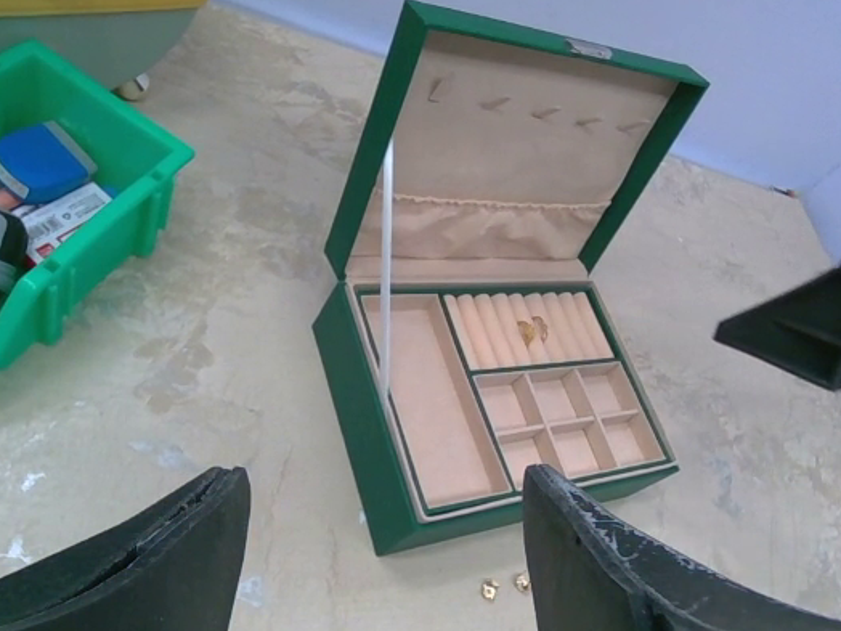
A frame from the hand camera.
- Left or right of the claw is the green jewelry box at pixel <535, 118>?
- It's right for the green jewelry box at pixel <535, 118>.
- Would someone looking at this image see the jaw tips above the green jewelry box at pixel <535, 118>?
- No.
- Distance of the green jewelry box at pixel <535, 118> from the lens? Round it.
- Around 44 centimetres.
